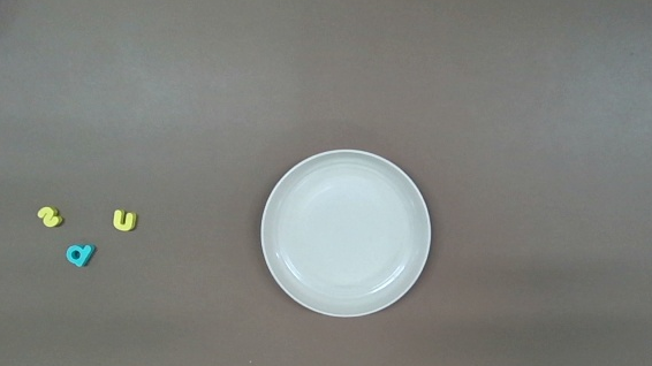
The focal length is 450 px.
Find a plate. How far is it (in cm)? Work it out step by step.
Location: (345, 218)
Endpoints: (262, 233), (430, 233)
Size in pixels = 430 - 262 = 168 px
Physical size: about 19.7 cm
Distance from the camera = focal length * physical size / size in pixels = 450 * 19.7 / 168 = 52.8 cm
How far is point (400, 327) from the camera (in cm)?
56.9
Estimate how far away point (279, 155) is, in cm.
52.9
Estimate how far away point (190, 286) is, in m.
0.562
